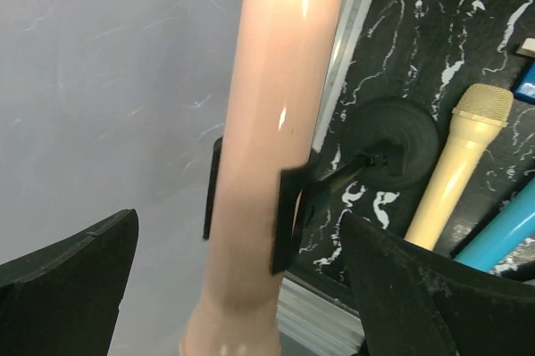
What distance lies between the glossy peach-coloured plastic microphone located at column 229, row 348 and the tips of the gripper?
a: 2.2 inches
b: 3.5 inches
Answer:
a
